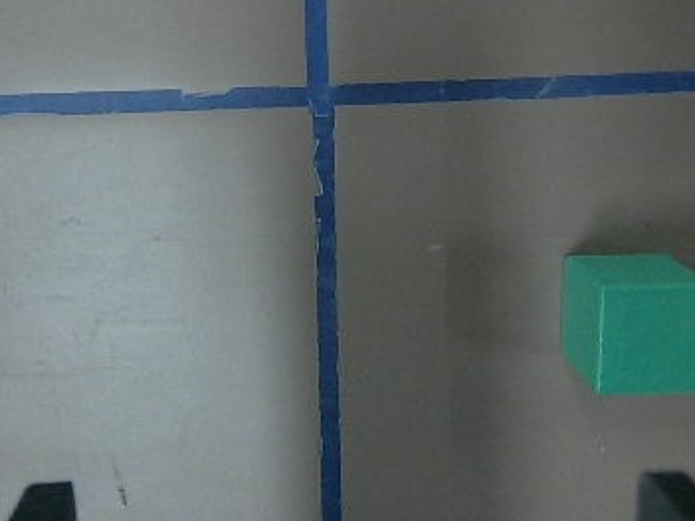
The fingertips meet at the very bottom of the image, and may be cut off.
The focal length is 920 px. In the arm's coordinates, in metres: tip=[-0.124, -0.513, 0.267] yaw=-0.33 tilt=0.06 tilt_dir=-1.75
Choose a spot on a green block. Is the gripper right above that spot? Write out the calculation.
Green block: at (636, 312)
Where the gripper would land: (299, 192)
Offset right in the image ≈ 0.142 m
Offset up in the image ≈ -0.044 m
Image right, in the arm's axes = (cos(yaw), sin(yaw)) = (cos(-0.33), sin(-0.33)) = (0.946, -0.324)
Image up, in the arm's axes = (-sin(yaw), cos(yaw)) = (0.324, 0.946)
Move = offset right × image right + offset up × image up = 0.142 × (0.946, -0.324) + (-0.044) × (0.324, 0.946) = (0.120, -0.088) m
Target = tip + move = (-0.124, -0.513) + (0.120, -0.088) = (-0.004, -0.601) m
Distance to move = √(0.120² + (-0.088)²) = 0.149 m
Lined up (within 0.02 m)? 0.149 ≥ 0.02, so no
